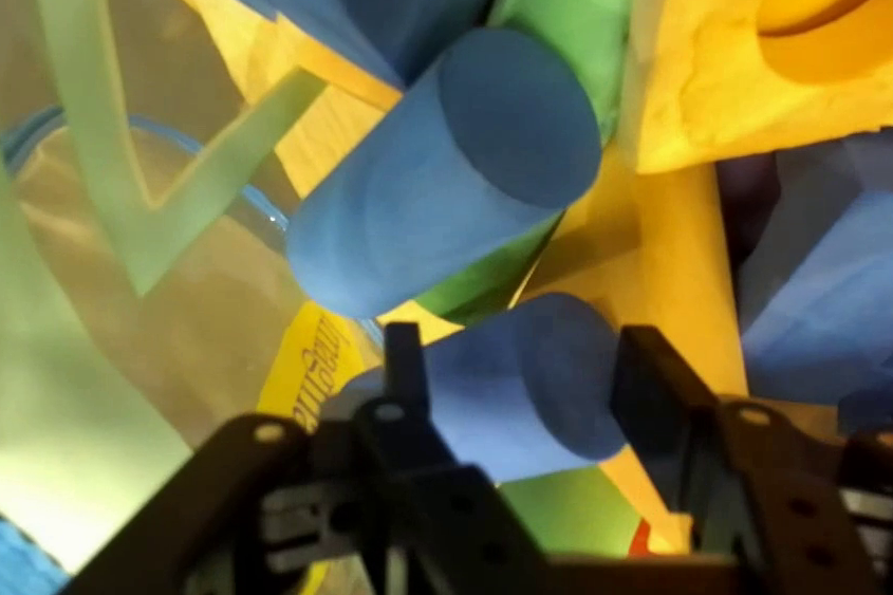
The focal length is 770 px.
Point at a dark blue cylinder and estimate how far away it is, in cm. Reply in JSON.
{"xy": [495, 401], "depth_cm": 16.4}
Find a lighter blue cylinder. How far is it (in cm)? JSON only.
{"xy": [414, 197], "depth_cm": 15.5}
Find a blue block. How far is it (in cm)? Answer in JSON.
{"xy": [880, 280], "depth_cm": 17.8}
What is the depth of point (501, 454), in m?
0.168
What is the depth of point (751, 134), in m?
0.158
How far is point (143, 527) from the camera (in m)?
0.096
